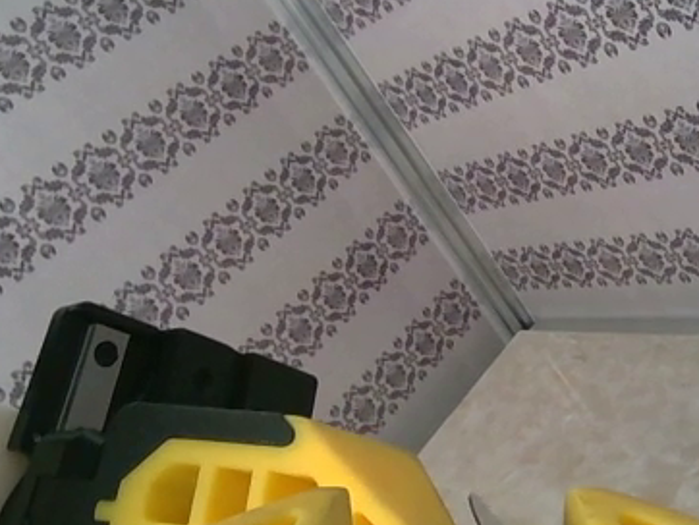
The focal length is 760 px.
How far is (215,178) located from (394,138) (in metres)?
0.235

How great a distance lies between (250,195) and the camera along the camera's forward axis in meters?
0.898

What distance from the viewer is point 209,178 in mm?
877

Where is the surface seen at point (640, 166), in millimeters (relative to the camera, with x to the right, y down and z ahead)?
(290, -95, 727)

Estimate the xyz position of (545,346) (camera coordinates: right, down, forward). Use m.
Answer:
(0.247, 0.106, 0.940)

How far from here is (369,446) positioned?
0.479 ft

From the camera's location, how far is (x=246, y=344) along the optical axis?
2.914 feet

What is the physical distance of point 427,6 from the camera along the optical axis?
2.598 feet

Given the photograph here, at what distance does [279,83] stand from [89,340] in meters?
0.772

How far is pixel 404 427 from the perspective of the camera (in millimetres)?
972

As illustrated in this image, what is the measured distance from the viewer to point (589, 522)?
0.256 feet

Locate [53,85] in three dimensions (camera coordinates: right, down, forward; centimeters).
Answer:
(-29.5, -17.9, 80.4)

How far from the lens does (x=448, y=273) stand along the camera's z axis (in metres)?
1.027

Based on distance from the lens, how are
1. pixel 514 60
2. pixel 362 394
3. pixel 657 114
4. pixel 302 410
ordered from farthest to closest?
pixel 362 394 → pixel 514 60 → pixel 657 114 → pixel 302 410

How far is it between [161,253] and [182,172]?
0.302 ft

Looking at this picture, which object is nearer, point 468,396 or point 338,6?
point 338,6

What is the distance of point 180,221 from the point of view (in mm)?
860

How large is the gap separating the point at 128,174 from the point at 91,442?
71.3 cm

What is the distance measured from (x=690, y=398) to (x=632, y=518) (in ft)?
2.258

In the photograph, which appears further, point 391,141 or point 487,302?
point 487,302

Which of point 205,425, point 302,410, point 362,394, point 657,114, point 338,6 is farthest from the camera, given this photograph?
point 362,394

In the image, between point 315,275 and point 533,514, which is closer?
point 533,514

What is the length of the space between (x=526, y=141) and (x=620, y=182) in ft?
0.386
